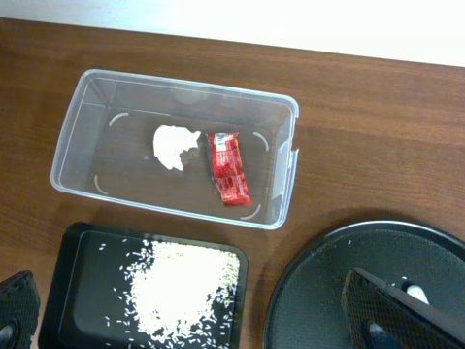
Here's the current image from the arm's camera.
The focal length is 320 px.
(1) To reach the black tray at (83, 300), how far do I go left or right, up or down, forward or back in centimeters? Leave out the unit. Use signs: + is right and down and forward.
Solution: -16.6, 30.4, 26.8
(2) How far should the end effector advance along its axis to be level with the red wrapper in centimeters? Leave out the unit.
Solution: 37.8
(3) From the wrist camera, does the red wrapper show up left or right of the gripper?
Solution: right
